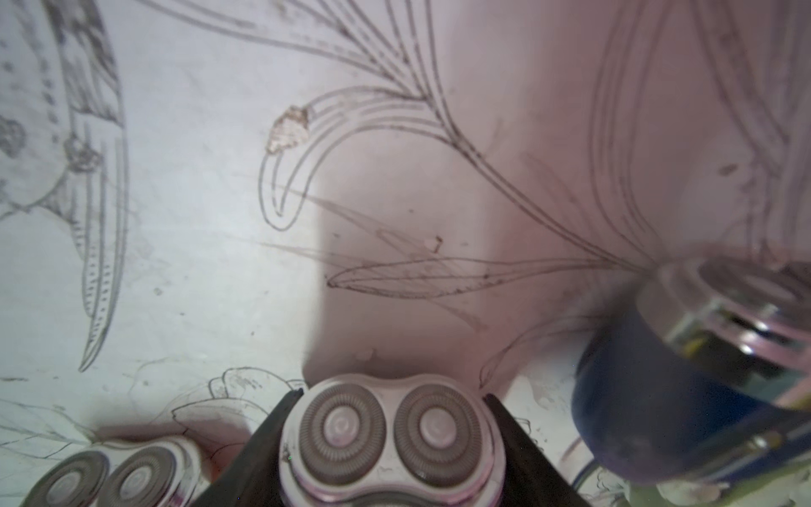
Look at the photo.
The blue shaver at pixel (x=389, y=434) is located 3 cm from the end effector's fingertips.
